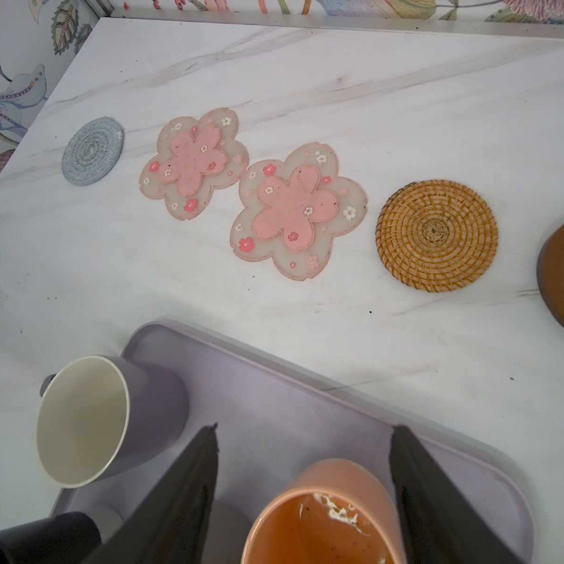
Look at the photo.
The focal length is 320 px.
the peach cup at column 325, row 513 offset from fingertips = Right by 2 centimetres, down by 18 centimetres, forward by 8 centimetres
